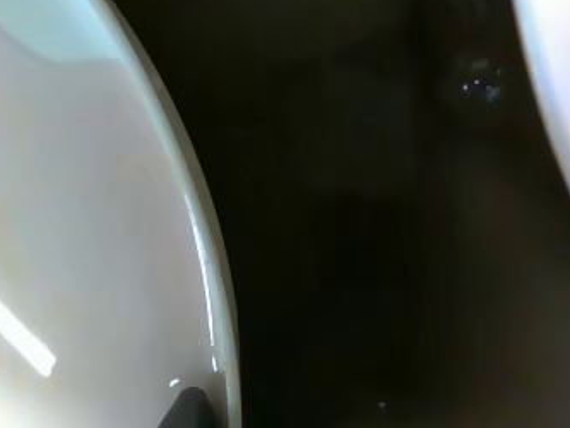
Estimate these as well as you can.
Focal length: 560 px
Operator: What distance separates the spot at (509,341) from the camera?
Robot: 3.4 in
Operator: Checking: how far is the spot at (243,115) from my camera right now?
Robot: 3.5 in
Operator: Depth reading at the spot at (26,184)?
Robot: 4.0 in
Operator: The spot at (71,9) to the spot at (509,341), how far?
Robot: 3.5 in
